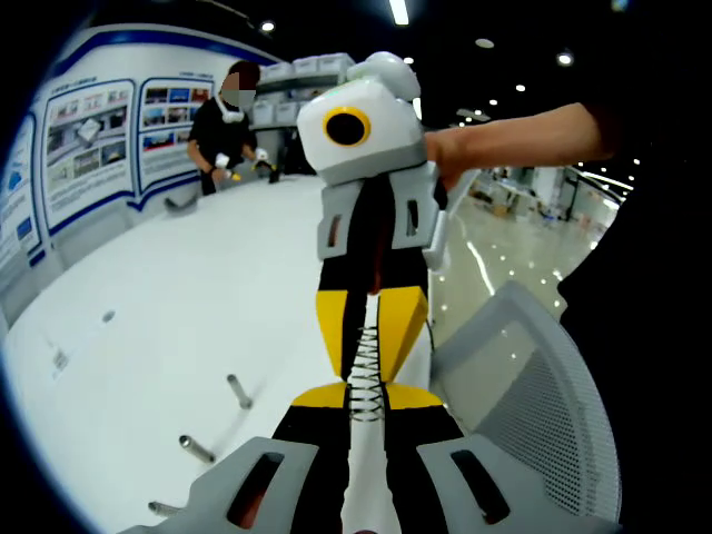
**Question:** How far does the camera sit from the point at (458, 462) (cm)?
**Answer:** 4.8 cm

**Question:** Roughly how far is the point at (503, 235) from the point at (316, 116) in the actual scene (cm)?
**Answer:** 421.2 cm

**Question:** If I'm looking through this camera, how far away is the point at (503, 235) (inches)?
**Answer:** 136.7 in

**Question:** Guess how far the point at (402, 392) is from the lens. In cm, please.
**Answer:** 9.4 cm

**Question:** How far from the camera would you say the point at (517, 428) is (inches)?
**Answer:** 6.1 in

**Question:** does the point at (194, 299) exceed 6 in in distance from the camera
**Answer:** Yes

